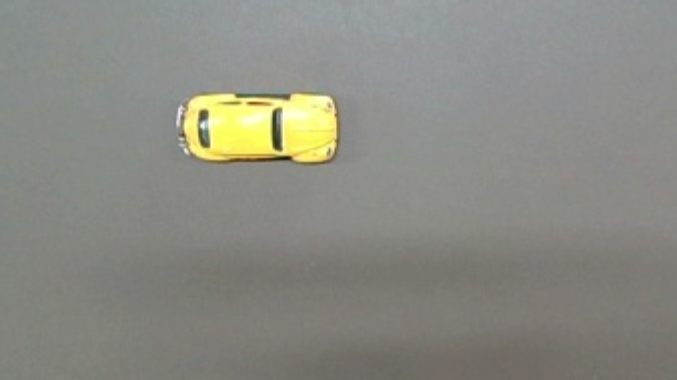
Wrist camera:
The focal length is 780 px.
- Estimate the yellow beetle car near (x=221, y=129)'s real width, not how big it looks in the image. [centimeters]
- Just about 4.4 centimeters.
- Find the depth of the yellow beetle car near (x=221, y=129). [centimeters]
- Close to 52.3 centimeters.
